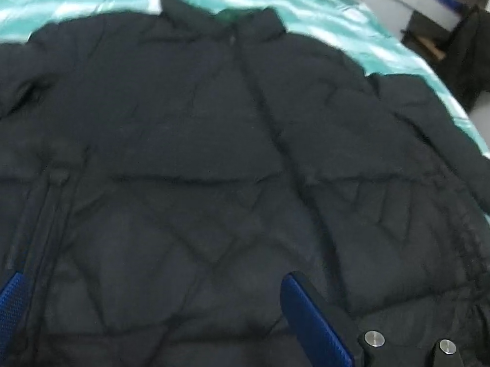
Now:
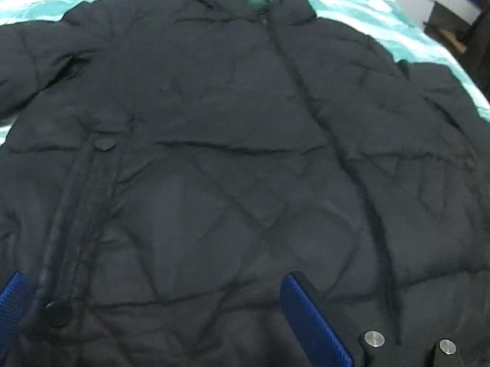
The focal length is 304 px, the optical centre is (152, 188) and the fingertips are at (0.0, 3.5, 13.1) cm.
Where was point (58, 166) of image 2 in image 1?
[14, 200]
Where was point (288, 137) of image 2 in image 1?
[244, 164]
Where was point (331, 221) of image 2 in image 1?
[281, 253]
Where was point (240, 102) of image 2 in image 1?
[198, 129]
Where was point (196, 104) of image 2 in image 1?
[153, 132]
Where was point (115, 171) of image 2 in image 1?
[68, 205]
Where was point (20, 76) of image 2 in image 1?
out of view
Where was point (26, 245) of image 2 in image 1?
out of view
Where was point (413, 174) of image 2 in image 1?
[375, 198]
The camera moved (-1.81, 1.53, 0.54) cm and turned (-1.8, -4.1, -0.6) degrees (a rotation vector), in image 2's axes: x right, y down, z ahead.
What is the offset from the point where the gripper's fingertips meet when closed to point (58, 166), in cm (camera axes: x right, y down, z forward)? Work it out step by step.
Same point in image 1: (14, 200)
Lens distortion: large, but it has little effect on this depth
With the camera's turn undone = (14, 200) rotated by (1.8, 4.1, 0.6) degrees = (39, 189)
Shift in y = 189 − 166 = 23 px
Pixels from centre = 189 − 188 = 1 px
Depth = (focal length × move down − pixels from centre × move ahead) / shift = (304 × 1.53 − 1 × 0.54) / 23 = (465.12 − 0.54) / 23 = 464.58 / 23 = 20.2 cm
Right of the camera ≈ -6.5 cm
Down from the camera ≈ -1.5 cm
Offset = (right, down, depth) − fingertips = (-6.5, -1.5, 20.2) − (0.0, 3.5, 13.1) = (-6.5, -5.0, 7.1) cm
Is that point where the fingertips would close? no
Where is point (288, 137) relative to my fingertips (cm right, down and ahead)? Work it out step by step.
Same point in image 1: (244, 164)
Lens distortion: too large to triangulate
Depth ≈ 21.9 cm
Right of the camera ≈ 10.7 cm
Down from the camera ≈ -4.0 cm
Offset = (right, down, depth) − fingertips = (10.7, -4.0, 21.9) − (0.0, 3.5, 13.1) = (10.7, -7.5, 8.8) cm
Is that point where the fingertips would close? no
